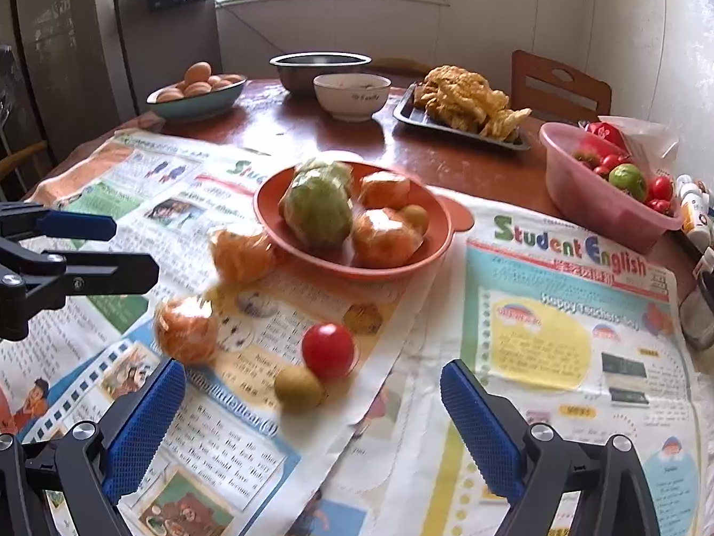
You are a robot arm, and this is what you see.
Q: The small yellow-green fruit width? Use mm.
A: 21mm
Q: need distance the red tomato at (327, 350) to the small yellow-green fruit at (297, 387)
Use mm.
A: 24mm
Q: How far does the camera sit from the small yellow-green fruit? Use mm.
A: 149mm
